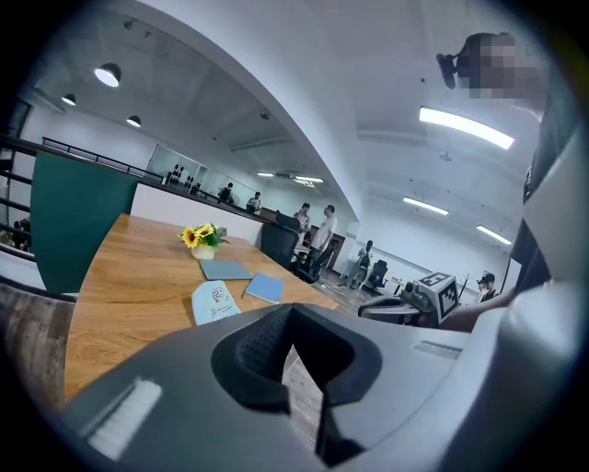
the spot at x=323, y=254 distance to camera ... 2.2 m
greater camera distance (the spot at x=187, y=147, the spot at x=239, y=171) ... The spot at x=239, y=171
farther from lens, the spot at x=333, y=337 or the spot at x=339, y=181 ... The spot at x=339, y=181
which nearer the spot at x=391, y=241 or the spot at x=403, y=321 ... The spot at x=403, y=321
range the spot at x=339, y=181 to the spot at x=239, y=171 ... 4.8 m
